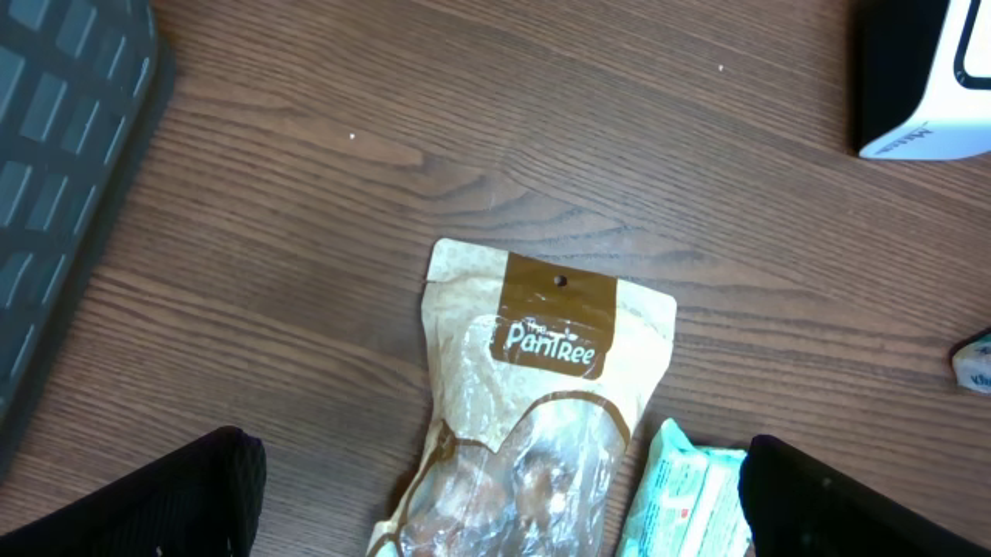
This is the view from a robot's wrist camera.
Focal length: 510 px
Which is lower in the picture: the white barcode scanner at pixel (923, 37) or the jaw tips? The jaw tips
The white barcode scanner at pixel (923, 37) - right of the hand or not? Yes
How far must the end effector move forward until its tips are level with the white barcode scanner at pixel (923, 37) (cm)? 24.0
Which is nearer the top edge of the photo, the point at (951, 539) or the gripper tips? The gripper tips
